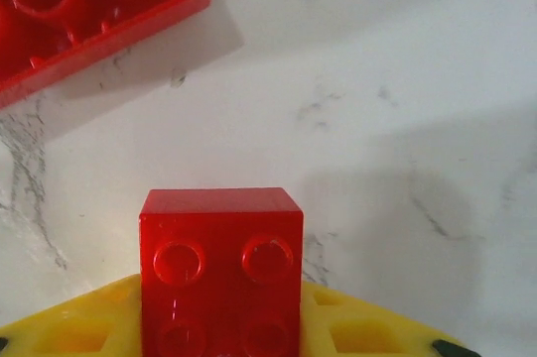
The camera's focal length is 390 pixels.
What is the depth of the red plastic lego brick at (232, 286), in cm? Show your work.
True span ≈ 2.9 cm
Endpoints: (142, 286), (300, 286)
Span in pixels = 300 − 142 = 158 px
Distance = focal length × true span / span in pixels = 390 × 2.9 / 158 = 7.2 cm
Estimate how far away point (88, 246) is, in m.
0.107
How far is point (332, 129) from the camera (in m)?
0.107
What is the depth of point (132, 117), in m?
0.104
